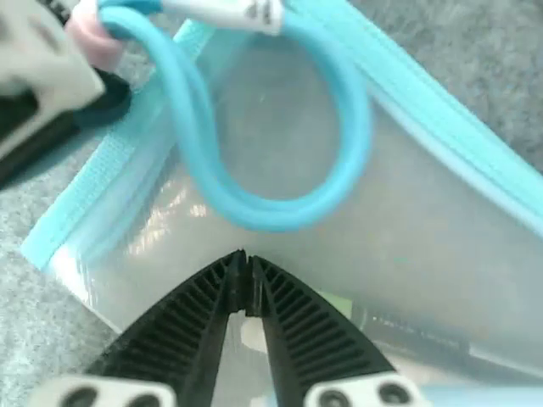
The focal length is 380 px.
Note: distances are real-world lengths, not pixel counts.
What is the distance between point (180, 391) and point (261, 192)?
0.079 metres

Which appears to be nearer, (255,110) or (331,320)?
(331,320)

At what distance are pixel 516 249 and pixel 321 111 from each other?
8.3cm

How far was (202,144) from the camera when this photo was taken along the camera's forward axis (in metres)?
0.116

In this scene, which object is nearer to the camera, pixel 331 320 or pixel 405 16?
pixel 331 320

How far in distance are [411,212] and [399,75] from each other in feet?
0.152

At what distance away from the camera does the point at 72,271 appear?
0.452 ft

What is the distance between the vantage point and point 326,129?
0.137 metres

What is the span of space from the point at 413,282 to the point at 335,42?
0.280 ft

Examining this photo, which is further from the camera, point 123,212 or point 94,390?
point 123,212

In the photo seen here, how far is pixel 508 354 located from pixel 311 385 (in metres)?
0.096

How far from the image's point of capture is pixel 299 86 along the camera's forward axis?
5.36 inches

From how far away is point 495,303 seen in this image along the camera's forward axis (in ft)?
0.440

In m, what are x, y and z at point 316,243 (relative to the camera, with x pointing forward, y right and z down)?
(0.136, 0.013, 0.014)

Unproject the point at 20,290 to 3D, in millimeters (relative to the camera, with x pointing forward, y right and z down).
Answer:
(153, -103, 35)

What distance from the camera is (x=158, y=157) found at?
134 mm

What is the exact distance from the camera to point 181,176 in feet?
0.447

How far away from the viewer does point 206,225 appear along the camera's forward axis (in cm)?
14.0

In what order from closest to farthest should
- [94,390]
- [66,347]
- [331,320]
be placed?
[94,390] → [331,320] → [66,347]

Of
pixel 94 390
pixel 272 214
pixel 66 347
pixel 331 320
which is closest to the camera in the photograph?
pixel 94 390

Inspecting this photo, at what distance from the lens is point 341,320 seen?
0.095 metres

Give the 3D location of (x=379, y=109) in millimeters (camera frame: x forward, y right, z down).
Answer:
(127, 33, -31)

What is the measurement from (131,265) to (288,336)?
3.02 inches
